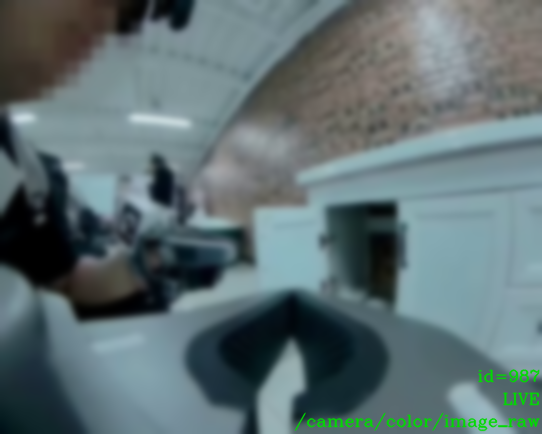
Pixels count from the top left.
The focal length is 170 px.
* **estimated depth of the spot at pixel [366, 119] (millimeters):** 795
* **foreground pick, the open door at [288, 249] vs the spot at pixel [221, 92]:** open door at [288, 249]
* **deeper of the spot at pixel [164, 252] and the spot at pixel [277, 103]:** spot at pixel [277, 103]
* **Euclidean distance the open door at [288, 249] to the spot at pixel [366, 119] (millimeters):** 893
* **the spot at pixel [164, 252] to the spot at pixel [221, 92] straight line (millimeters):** 3159
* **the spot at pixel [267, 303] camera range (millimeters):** 92
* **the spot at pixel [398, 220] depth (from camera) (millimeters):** 371
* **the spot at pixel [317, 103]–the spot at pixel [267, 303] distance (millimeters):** 1421
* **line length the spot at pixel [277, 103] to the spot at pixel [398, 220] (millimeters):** 1688
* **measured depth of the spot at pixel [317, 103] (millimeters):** 1100
